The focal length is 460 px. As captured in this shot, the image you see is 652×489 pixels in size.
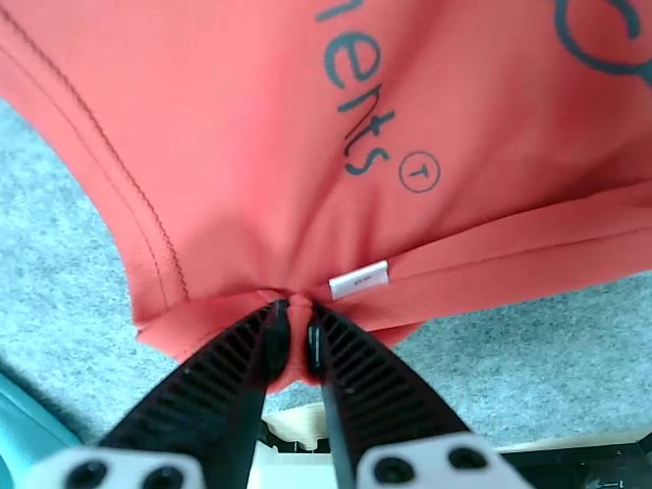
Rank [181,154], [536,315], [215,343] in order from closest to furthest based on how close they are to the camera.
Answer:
[215,343] < [181,154] < [536,315]

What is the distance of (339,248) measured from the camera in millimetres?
145

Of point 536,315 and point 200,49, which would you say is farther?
point 536,315

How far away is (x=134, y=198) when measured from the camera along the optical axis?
13.8 centimetres

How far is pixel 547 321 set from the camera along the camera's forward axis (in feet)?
0.579

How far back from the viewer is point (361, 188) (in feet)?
0.448

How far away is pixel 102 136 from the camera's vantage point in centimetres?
12.9

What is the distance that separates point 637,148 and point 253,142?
10.9cm

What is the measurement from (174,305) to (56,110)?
0.068 metres

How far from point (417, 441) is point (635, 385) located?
172mm

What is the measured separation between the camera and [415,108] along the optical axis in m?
0.125

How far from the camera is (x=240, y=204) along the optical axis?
14.0cm

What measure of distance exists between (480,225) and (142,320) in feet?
0.376

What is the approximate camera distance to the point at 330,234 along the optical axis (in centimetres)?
14.4

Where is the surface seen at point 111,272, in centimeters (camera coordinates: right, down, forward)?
(-7.0, 1.1, 16.0)

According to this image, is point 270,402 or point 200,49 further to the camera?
point 270,402

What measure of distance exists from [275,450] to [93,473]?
0.171 metres

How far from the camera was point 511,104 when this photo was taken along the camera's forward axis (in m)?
0.124

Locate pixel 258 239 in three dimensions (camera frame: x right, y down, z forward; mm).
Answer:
(-18, 0, 145)

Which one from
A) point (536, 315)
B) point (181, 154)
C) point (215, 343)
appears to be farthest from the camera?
point (536, 315)

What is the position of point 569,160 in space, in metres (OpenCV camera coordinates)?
(0.073, -0.023, 0.133)

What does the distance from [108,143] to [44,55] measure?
0.084 ft

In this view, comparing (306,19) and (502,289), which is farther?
(502,289)
